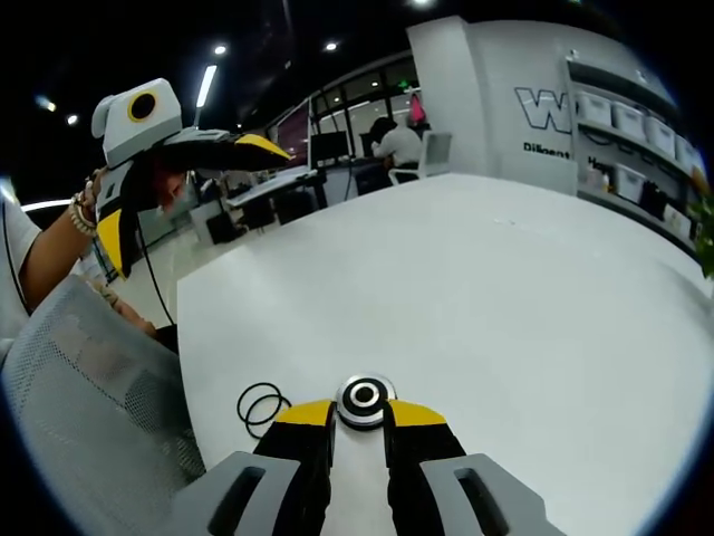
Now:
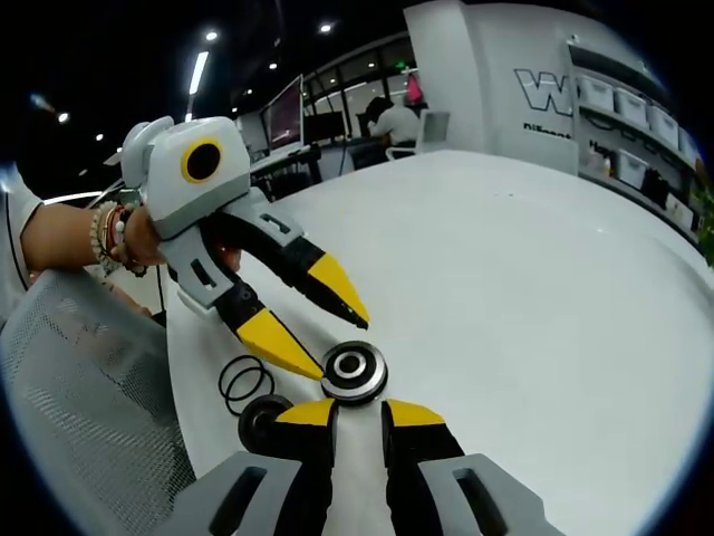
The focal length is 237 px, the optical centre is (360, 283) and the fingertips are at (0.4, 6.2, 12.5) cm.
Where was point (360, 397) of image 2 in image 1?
[373, 423]
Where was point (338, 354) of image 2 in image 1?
[354, 385]
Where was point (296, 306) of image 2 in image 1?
[306, 332]
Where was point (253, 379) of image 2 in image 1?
[272, 405]
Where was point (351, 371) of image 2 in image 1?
[366, 400]
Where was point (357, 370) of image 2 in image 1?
[371, 400]
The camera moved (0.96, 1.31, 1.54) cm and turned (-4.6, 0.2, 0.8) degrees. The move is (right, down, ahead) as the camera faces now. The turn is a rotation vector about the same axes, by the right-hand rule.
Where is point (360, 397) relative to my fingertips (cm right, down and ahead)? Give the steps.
Match in image 1: (373, 423)
Lens distortion: too large to triangulate
Depth ~ 12.3 cm
Right of the camera ~ 0.0 cm
Down from the camera ~ 6.5 cm
Offset = (right, down, depth) - fingertips = (0.0, 6.5, 12.3) - (0.4, 6.2, 12.5) = (-0.4, 0.3, -0.2) cm
Would closing now pinch that exact spot? yes
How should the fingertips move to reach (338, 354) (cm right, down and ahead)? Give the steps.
Match in image 1: (354, 385)
Lens distortion: small
Corrected for the turn = (354, 385) rotated by (4.6, -0.2, -0.8) degrees = (355, 363)
Shift in x = 355 - 338 = 17 px
Pixels from centre = 355 - 360 = -5 px
Depth = (focal length * move right - pixels from centre * move ahead) / shift = (237 * 0.96 - (-5) * 1.54) / 17 = (227.52 - (-7.7)) / 17 = 235.22 / 17 = 13.8 cm
Right of the camera = (x - centre x) * depth / focal length = (338 - 360) * 13.8 / 237 = -1.3 cm
Down from the camera = (y - centre y) * depth / focal length = (354 - 283) * 13.8 / 237 = 4.1 cm
Offset = (right, down, depth) - fingertips = (-1.3, 4.1, 13.8) - (0.4, 6.2, 12.5) = (-1.7, -2.1, 1.3) cm
Would closing now pinch that exact spot? no
